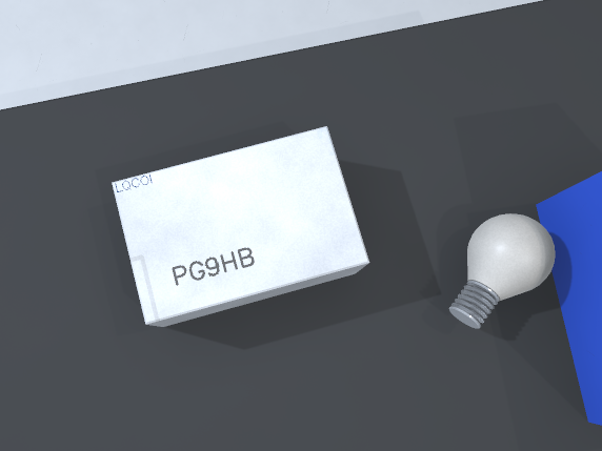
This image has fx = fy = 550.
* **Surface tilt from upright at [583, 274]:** 0°
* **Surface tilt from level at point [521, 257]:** 16°
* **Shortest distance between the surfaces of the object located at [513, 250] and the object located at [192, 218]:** 1.8in
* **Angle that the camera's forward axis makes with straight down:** 13°
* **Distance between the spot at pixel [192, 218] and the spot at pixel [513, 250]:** 5.7in
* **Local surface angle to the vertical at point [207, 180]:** 90°
